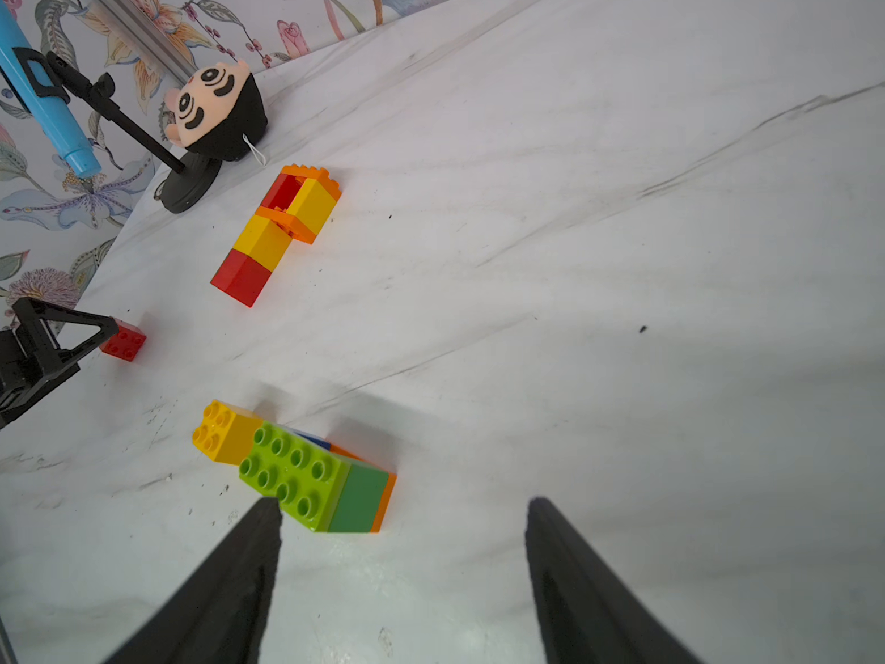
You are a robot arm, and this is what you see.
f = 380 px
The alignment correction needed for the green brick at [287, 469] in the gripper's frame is 6.1 centimetres to the left and 7.1 centimetres down.
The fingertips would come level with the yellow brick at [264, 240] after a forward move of 28.8 centimetres.
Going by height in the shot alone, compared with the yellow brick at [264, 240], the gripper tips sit lower.
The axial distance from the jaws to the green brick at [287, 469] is 8.1 centimetres.
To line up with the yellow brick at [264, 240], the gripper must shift left.
